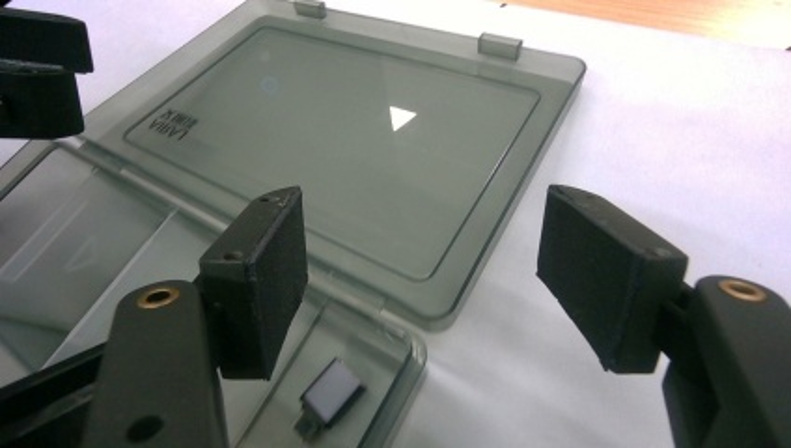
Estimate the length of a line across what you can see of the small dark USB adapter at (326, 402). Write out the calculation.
Physical size ≈ 1.4 cm
Edges: (310, 386), (340, 417)
Apparent size = √((340 - 310)² + (417 - 386)²) = 43 px
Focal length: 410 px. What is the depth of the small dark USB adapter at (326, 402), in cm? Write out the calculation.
Depth = focal length · physical size / apparent size = 410 · 1.4 / 43 = 13.3 cm
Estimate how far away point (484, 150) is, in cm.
17.6
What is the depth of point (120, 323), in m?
0.063
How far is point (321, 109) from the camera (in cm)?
20.8
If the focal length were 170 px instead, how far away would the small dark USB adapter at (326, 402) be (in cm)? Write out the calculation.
Depth = focal length · physical size / apparent size = 170 · 1.4 / 43 = 5.5 cm
